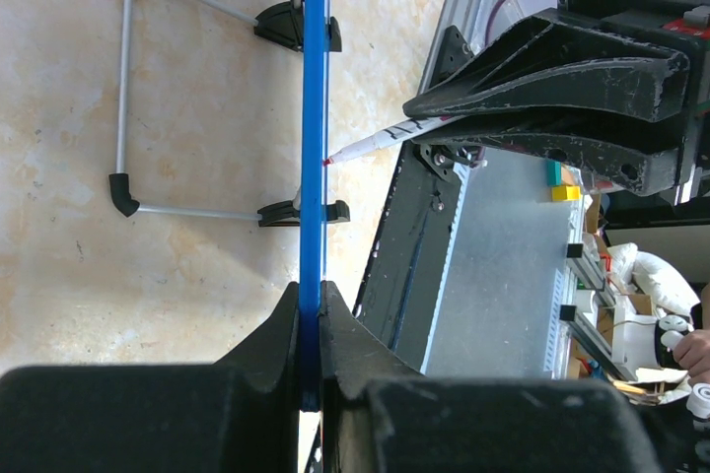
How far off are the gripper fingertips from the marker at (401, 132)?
12.7 centimetres

